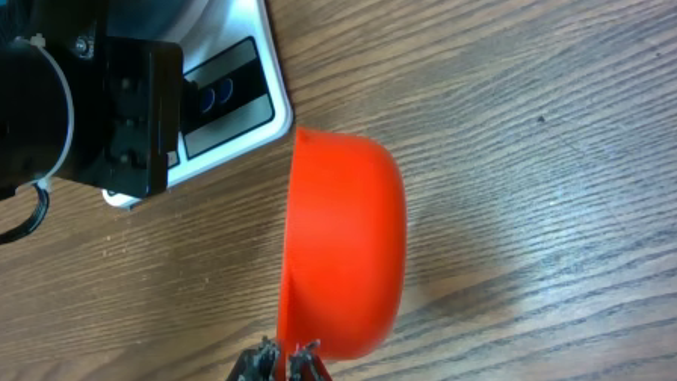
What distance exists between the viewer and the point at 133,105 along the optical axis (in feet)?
0.650

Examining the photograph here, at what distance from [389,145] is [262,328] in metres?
0.126

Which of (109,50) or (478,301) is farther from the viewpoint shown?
(478,301)

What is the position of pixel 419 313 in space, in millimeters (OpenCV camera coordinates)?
(39, 60, 244)

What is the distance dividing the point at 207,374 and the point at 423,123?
0.193 m

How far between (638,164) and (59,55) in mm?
244

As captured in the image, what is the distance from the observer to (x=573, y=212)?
226 millimetres

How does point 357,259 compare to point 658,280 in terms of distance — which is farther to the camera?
point 658,280

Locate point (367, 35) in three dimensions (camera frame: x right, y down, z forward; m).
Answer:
(0.016, -0.089, 0.286)

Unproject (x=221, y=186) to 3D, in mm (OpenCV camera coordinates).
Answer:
(-76, -2, 310)

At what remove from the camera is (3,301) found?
0.384 metres

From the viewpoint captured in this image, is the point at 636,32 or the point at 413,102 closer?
the point at 636,32

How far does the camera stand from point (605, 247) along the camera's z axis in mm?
219

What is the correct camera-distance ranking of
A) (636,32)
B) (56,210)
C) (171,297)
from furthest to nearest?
(56,210) → (171,297) → (636,32)

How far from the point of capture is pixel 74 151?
0.623ft

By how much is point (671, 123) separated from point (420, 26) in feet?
0.412

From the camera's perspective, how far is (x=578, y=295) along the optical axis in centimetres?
21.9

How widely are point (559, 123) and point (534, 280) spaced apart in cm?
7.3

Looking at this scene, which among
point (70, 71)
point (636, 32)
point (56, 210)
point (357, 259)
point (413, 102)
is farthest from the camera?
point (56, 210)

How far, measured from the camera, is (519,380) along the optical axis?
221 millimetres

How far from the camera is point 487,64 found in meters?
0.255

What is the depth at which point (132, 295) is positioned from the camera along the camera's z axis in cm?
32.5

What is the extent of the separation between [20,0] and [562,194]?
9.31 inches
